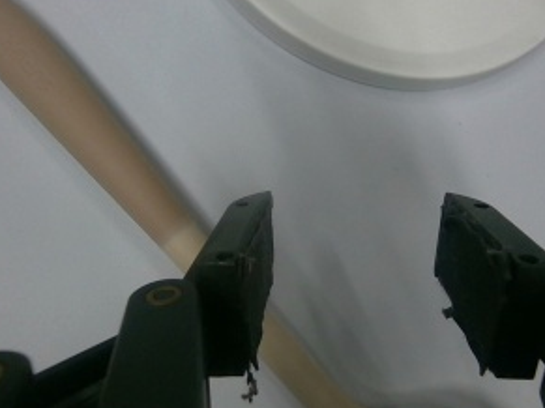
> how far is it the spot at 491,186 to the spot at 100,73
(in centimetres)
17.5 centimeters
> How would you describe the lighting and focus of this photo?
Dim, soft lighting; slightly blurry focus
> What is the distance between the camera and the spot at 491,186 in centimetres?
18.1 centimeters
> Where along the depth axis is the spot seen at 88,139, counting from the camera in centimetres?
15.1 centimeters
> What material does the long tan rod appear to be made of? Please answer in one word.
Wood
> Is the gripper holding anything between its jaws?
No, the space between the gripper's jaws is empty.
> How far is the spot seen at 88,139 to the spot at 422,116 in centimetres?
13.7 centimeters
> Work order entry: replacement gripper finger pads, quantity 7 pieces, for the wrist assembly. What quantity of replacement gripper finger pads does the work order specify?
The work order specifies 7 pieces.
